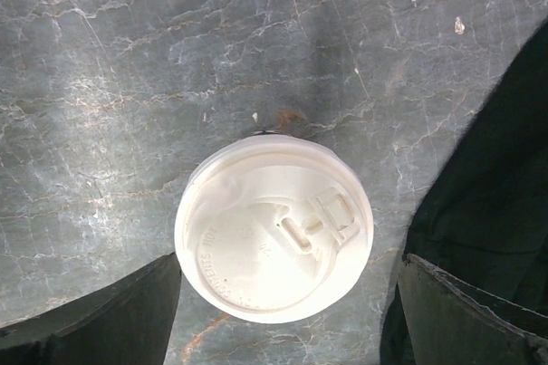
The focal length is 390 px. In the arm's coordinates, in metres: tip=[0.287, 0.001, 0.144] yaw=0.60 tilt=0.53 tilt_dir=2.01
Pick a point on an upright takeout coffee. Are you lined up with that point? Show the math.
Upright takeout coffee: at (274, 225)
Going straight down, the gripper lands at: (284, 240)
Gap right in the image ≈ -0.004 m
Gap up in the image ≈ 0.008 m
Image right, in the arm's axes = (cos(yaw), sin(yaw)) = (cos(0.60), sin(0.60)) = (0.825, 0.565)
Image up, in the arm's axes = (-sin(yaw), cos(yaw)) = (-0.565, 0.825)
Move = gap right × image right + gap up × image up = -0.004 × (0.825, 0.565) + 0.008 × (-0.565, 0.825) = (-0.008, 0.004) m
Goal = tip + move = (0.287, 0.001) + (-0.008, 0.004) = (0.279, 0.005) m
Distance to move = √((-0.008)² + 0.004²) = 0.009 m
Lined up (within 0.02 m)? 0.009 < 0.02, so yes
